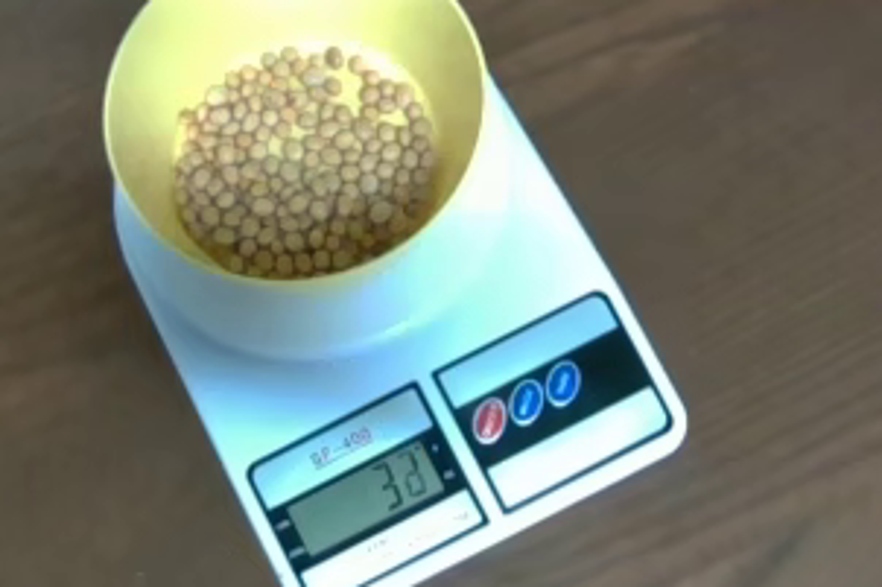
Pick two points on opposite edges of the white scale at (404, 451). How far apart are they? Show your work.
Actual size ≈ 15.1 cm
Edge pixels: (217, 449), (601, 257)
Apparent size = √((601 - 217)² + (449 - 257)²) = 429 px
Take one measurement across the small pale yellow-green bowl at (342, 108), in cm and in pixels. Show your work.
Actual size ≈ 11.8 cm
Edge pixels: (106, 108), (483, 108)
Apparent size = 483 - 106 = 377 px
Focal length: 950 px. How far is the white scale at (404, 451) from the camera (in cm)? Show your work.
Distance = focal length · actual size / apparent size = 950 · 15.1 / 429 = 33.4 cm
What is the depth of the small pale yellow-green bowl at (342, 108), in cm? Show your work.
Distance = focal length · actual size / apparent size = 950 · 11.8 / 377 = 29.7 cm
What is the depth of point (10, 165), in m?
0.386
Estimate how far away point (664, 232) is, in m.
0.357
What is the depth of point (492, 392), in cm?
33.0
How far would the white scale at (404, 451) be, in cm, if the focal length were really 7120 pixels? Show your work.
Distance = focal length · actual size / apparent size = 7120 · 15.1 / 429 = 250.6 cm
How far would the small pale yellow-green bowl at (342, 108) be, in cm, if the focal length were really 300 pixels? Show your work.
Distance = focal length · actual size / apparent size = 300 · 11.8 / 377 = 9.4 cm
